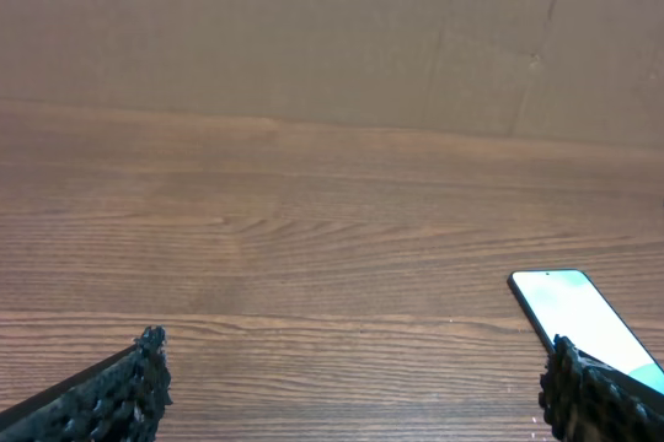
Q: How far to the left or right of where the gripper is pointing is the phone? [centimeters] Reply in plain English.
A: 17.4 centimeters to the right, roughly.
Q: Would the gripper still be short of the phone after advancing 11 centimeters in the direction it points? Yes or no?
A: yes
